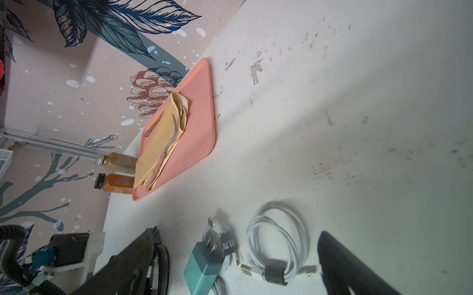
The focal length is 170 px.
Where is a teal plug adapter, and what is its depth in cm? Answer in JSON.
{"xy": [204, 263], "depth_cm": 21.0}
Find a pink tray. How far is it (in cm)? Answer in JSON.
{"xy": [196, 143], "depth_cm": 36.0}
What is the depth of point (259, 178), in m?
0.230
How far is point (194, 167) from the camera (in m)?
0.346
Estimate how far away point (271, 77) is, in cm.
26.6
